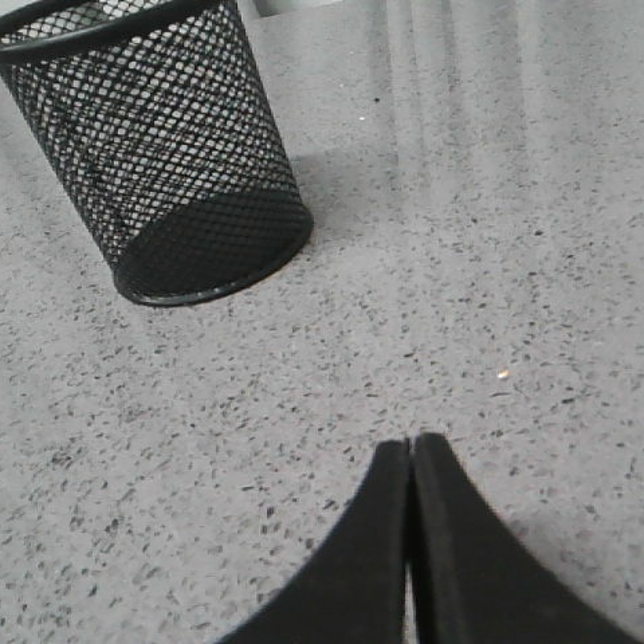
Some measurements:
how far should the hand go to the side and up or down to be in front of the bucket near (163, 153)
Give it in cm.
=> left: 8 / up: 4
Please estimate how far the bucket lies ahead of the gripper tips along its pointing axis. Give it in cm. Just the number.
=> 13
